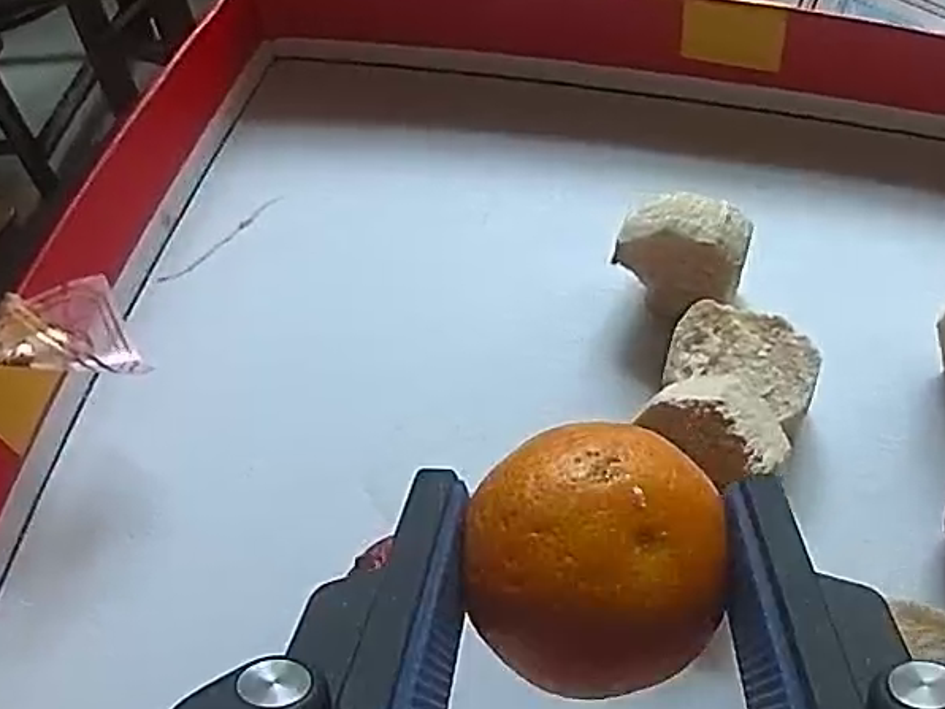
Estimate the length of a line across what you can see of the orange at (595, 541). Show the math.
Actual span ~ 3.2 cm
Edge pixels: (595, 424), (595, 697)
Span in the image = 697 - 424 = 273 px
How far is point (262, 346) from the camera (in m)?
0.192
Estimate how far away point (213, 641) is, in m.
0.152
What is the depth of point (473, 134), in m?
0.231
